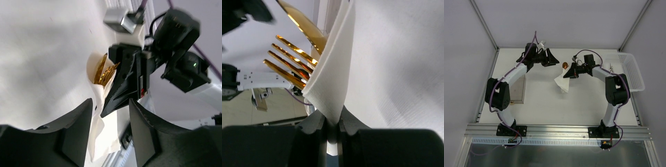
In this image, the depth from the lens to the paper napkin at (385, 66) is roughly ten inches.
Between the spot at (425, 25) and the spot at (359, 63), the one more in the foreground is the spot at (425, 25).
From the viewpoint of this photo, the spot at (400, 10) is eight inches away.
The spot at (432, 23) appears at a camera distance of seven inches.
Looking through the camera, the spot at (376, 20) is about eleven inches away.
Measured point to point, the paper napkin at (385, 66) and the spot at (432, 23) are four inches apart.
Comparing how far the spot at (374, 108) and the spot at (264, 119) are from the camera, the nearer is the spot at (374, 108).
